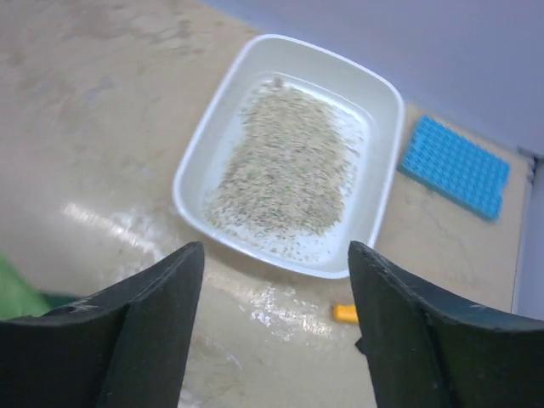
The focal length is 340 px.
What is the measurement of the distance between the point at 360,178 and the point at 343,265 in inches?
6.67

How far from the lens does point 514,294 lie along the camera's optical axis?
1.799ft

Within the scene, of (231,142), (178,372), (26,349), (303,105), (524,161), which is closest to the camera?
(26,349)

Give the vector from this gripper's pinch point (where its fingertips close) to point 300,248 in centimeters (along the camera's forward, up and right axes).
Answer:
(35.0, -4.1, 3.4)

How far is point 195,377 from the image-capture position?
42.0cm

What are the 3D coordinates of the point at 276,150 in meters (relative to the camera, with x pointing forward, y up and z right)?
(0.538, 0.094, -0.003)

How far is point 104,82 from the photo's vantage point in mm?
535

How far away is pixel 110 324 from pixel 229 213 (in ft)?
1.414

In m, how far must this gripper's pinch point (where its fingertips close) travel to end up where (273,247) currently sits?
0.346

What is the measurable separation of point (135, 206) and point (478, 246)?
555 mm

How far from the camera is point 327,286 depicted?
49.1cm

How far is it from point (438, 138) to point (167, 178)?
474 mm

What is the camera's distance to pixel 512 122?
2.097 ft

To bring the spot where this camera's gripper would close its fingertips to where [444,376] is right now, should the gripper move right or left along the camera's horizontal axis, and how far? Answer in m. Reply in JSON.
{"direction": "right", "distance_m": 0.033}

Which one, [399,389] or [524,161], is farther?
[524,161]

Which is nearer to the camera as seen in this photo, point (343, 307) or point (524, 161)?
point (343, 307)

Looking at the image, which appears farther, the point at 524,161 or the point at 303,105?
the point at 524,161

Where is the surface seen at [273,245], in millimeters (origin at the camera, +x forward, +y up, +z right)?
(494, -53, -8)

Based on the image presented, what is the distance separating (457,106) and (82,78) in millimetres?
678

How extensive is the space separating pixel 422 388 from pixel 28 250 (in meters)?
0.508

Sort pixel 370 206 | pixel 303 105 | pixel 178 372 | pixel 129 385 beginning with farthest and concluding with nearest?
pixel 303 105, pixel 370 206, pixel 178 372, pixel 129 385

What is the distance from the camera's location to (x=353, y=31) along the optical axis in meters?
0.605

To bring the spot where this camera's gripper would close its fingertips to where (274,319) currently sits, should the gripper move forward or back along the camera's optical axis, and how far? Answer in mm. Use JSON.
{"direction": "forward", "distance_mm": 312}

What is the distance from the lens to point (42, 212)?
0.451 meters

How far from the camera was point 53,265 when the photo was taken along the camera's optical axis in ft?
1.417

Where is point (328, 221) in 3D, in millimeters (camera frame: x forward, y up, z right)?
(519, -19, 77)

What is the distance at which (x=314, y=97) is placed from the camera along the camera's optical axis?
0.598 metres
